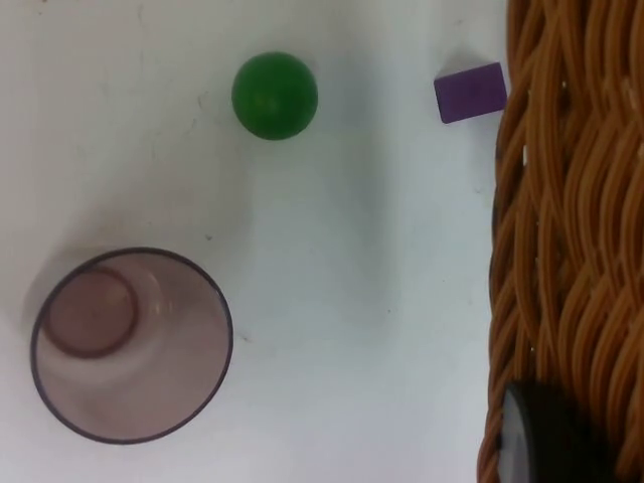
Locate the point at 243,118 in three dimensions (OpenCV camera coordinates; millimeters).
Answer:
(-43, -69, 317)

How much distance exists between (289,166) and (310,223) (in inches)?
1.41

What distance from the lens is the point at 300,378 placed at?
0.362 metres

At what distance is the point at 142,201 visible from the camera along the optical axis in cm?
31.4

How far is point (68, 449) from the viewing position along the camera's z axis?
11.80 inches

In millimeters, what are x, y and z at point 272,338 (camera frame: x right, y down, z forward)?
(-31, 49, 352)

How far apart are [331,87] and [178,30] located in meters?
0.093

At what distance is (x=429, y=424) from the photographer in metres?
0.410

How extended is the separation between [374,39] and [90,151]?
18.5 centimetres

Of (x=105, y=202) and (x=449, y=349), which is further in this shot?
(x=449, y=349)

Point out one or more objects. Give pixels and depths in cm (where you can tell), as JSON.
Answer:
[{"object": "weave", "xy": [574, 253]}, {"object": "green ball", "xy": [274, 96], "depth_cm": 31.2}, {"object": "translucent smoky cup", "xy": [132, 345], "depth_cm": 31.2}]

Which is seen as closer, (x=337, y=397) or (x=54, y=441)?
(x=54, y=441)

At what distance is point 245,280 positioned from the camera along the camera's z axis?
0.343 m

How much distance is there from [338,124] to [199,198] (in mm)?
99

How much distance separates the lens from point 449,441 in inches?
16.47

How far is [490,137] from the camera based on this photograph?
0.432 metres

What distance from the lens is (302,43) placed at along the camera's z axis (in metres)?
0.358
